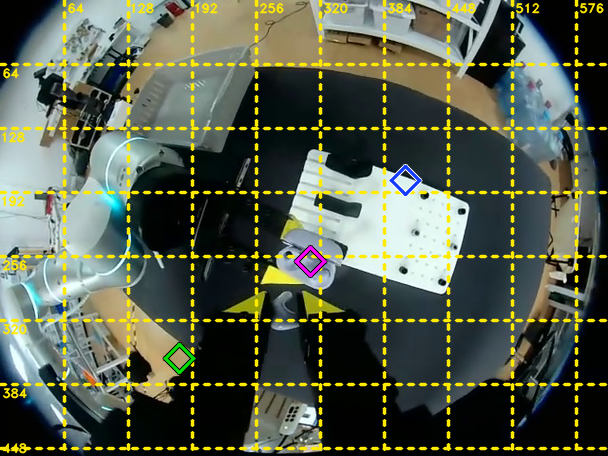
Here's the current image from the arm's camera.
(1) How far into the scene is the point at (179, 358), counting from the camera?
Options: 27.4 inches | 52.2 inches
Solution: 52.2 inches
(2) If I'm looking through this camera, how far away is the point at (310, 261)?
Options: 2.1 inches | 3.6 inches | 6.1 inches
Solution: 6.1 inches
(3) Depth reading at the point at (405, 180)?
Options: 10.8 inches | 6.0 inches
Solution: 10.8 inches
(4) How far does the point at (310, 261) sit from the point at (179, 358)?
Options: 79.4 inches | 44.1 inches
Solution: 79.4 inches
